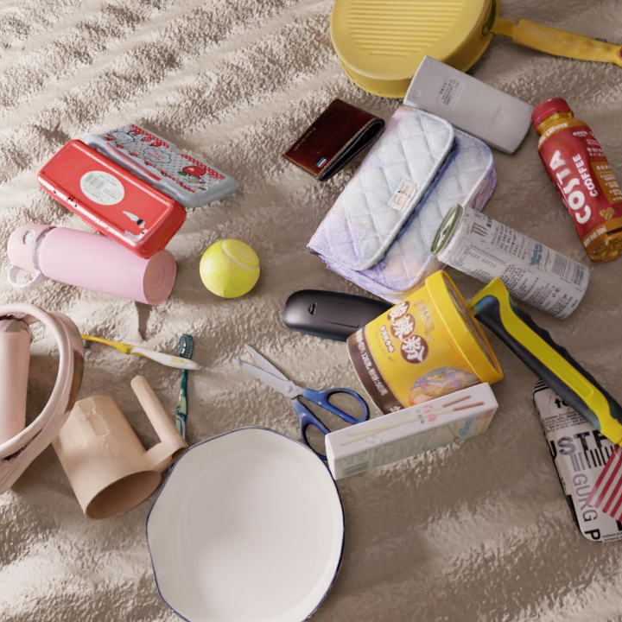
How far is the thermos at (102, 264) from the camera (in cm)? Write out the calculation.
Edges: (6, 253), (175, 275)
True size across the line of sight ≈ 19.8 cm
Size in the image = √((175 - 6)² + (275 - 253)²) = 170 px
Focal length ≈ 790 px
Distance from the camera = focal length × true size / size in the image = 790 × 19.8 / 170 = 92.0 cm
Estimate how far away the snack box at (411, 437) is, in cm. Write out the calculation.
Edges: (326, 458), (498, 403)
True size across the line of sight ≈ 16.7 cm
Size in the image = √((498 - 326)² + (458 - 403)²) = 181 px
Distance from the camera = focal length × true size / size in the image = 790 × 16.7 / 181 = 72.9 cm
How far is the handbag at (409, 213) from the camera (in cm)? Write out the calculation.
Edges: (458, 129), (355, 284)
True size across the line of sight ≈ 19.6 cm
Size in the image = √((458 - 355)² + (284 - 129)²) = 186 px
Distance from the camera = focal length × true size / size in the image = 790 × 19.6 / 186 = 83.2 cm
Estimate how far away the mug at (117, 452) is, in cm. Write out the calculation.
Edges: (66, 476), (173, 423)
True size across the line of sight ≈ 12.5 cm
Size in the image = √((173 - 66)² + (476 - 423)²) = 119 px
Distance from the camera = focal length × true size / size in the image = 790 × 12.5 / 119 = 83.0 cm
